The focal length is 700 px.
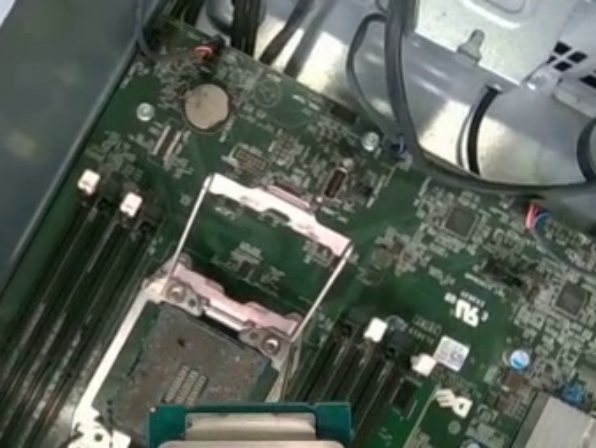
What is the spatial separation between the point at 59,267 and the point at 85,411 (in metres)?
0.064

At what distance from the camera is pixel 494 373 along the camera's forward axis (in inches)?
12.44

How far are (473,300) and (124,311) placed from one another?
153 mm

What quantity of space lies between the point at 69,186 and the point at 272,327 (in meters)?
0.109

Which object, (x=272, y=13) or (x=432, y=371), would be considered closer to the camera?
(x=432, y=371)

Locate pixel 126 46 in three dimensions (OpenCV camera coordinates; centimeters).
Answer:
(-7.5, -7.7, 29.8)

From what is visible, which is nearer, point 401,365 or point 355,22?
point 401,365

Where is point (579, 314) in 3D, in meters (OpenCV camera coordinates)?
(0.122, 0.040, 0.322)

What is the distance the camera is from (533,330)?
0.319 metres

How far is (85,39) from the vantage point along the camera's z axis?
244 mm

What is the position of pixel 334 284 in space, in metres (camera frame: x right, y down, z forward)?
(0.015, 0.027, 0.311)

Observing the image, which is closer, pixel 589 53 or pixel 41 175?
pixel 41 175

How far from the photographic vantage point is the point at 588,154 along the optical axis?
0.313m

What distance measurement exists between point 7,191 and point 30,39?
71mm

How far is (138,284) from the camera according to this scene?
0.989ft

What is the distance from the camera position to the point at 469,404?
0.313 m

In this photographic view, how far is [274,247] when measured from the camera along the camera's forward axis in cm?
31.0

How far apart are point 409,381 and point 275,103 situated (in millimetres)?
134

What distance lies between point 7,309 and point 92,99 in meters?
0.099

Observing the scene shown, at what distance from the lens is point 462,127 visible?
1.103ft

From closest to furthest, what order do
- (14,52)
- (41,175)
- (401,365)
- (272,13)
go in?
(14,52)
(41,175)
(401,365)
(272,13)

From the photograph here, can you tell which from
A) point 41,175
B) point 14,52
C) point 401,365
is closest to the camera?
point 14,52

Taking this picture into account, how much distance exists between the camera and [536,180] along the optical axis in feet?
1.109
